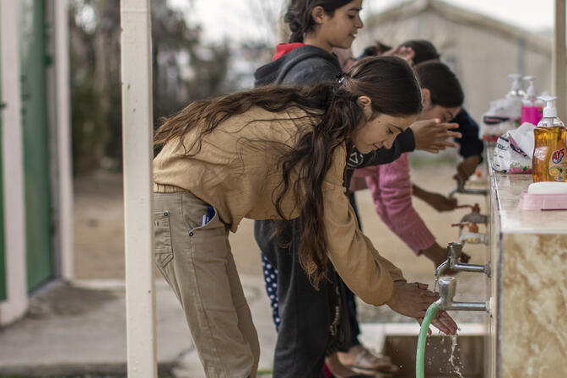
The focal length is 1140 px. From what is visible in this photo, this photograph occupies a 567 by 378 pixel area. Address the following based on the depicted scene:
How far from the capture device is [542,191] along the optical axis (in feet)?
8.71

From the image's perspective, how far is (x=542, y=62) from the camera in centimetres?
2109

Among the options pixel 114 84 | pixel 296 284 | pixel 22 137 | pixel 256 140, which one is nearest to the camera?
pixel 256 140

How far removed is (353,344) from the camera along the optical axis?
5353 millimetres

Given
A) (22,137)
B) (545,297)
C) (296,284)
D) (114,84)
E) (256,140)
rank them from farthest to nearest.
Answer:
(114,84) > (22,137) > (296,284) > (256,140) > (545,297)

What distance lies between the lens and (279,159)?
10.3 ft

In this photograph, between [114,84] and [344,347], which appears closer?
[344,347]

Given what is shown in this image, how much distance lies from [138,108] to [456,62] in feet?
55.3

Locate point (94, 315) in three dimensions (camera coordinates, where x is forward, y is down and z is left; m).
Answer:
(7.85, 0.87, 1.30)

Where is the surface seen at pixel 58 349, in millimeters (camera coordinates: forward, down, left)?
(6961, 981, 1371)

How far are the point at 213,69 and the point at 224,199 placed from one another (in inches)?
666

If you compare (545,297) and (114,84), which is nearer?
(545,297)

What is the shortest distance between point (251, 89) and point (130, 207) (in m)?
0.74

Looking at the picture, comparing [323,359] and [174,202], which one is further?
[323,359]

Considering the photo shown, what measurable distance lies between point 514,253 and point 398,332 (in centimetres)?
387

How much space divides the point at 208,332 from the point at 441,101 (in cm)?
190

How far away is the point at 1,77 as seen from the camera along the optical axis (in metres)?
7.63

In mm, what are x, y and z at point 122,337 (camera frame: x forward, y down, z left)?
(7176, 933, 1011)

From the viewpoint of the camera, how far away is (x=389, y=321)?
24.1ft

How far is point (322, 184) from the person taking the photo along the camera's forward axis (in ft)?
9.99

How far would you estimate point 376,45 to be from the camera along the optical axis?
4925mm

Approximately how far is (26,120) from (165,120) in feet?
16.8

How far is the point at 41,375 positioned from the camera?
659 cm
